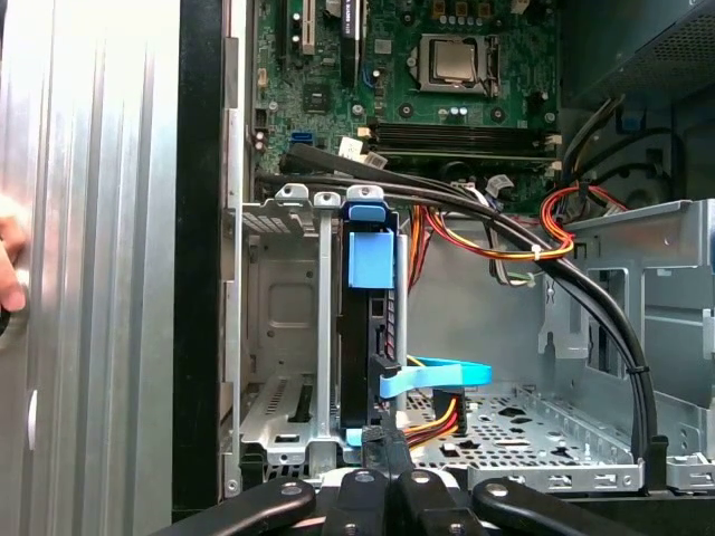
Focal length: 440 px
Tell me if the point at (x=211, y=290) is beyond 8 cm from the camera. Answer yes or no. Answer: yes
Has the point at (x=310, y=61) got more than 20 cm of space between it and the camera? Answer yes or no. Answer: yes
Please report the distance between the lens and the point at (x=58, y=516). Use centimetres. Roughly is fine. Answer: approx. 35 cm
